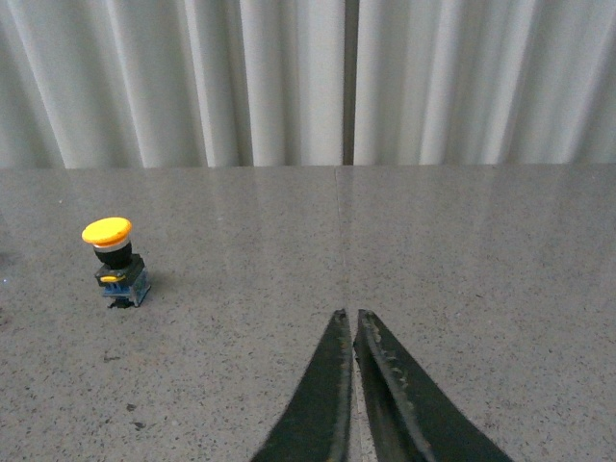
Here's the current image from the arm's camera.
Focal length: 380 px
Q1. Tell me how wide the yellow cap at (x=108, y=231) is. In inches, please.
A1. 1.5 inches

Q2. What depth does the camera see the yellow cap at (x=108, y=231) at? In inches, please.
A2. 12.4 inches

